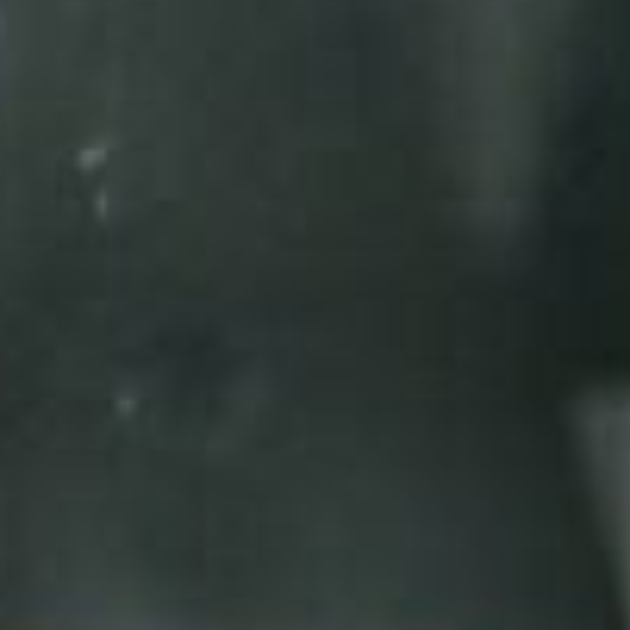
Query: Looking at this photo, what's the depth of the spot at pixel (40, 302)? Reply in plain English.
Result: That's 8.6 cm.
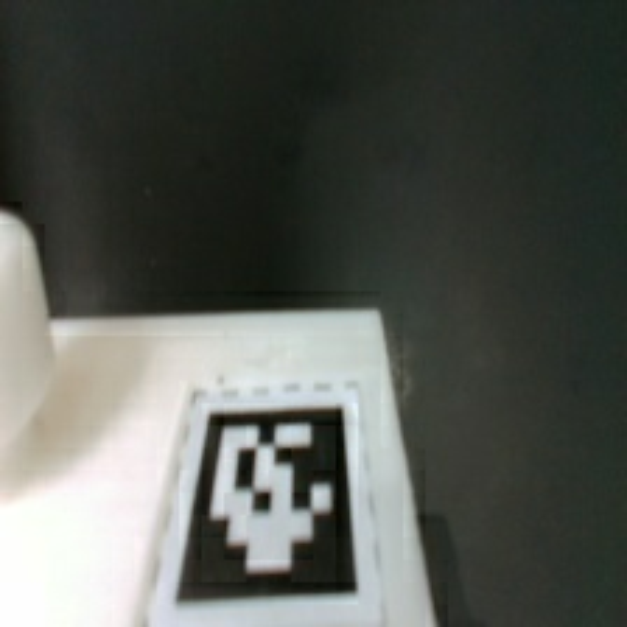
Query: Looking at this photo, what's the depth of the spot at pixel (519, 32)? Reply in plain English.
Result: That's 11.5 cm.
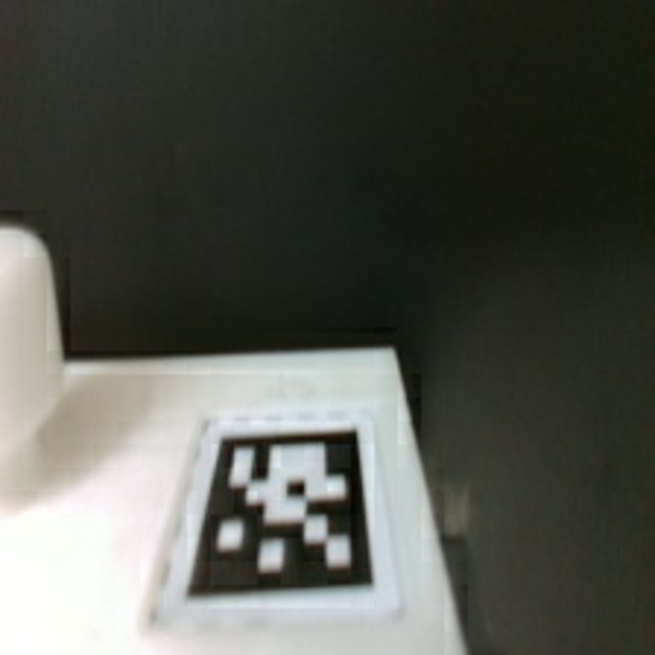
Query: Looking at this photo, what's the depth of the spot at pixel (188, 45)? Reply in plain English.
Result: That's 8.1 cm.
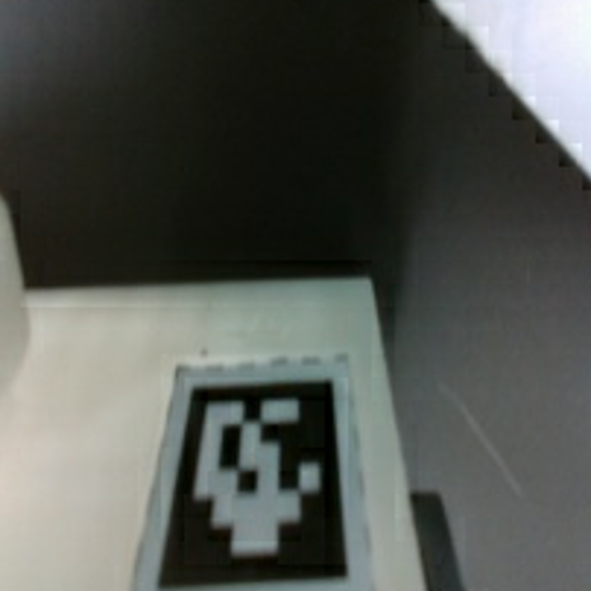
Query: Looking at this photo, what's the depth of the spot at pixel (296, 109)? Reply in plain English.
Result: That's 7.7 cm.
